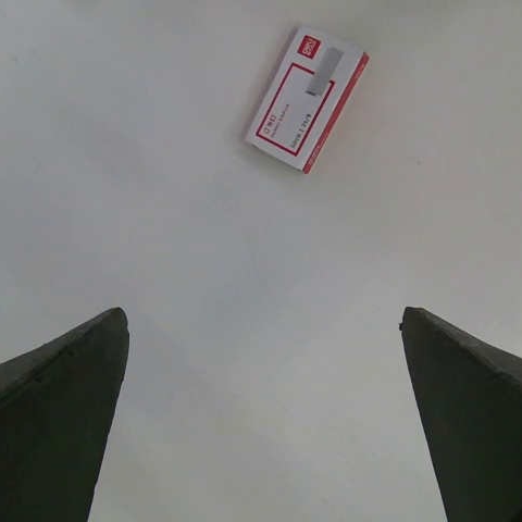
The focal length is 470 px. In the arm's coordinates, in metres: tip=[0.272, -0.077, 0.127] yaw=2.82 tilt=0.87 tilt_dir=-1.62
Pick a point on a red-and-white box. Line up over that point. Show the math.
Red-and-white box: pixel (323, 64)
Spot straight below the gripper: (331, 284)
Offset right in the picture ≈ -0.003 m
Offset up in the picture ≈ 0.116 m
Picture right, in the arm's axes = (cos(yaw), sin(yaw)) = (cos(2.82), sin(2.82)) = (-0.949, 0.316)
Picture up, in the arm's axes = (-sin(yaw), cos(yaw)) = (-0.316, -0.949)
Move = offset right × picture right + offset up × picture up = -0.003 × (-0.949, 0.316) + 0.116 × (-0.316, -0.949) = (-0.034, -0.111) m
Goal = tip + move = (0.272, -0.077) + (-0.034, -0.111) = (0.238, -0.188) m
Length of the move = √((-0.034)² + (-0.111)²) = 0.116 m
Lined up before the move (within 0.02 m)? 0.116 ≥ 0.02, so no
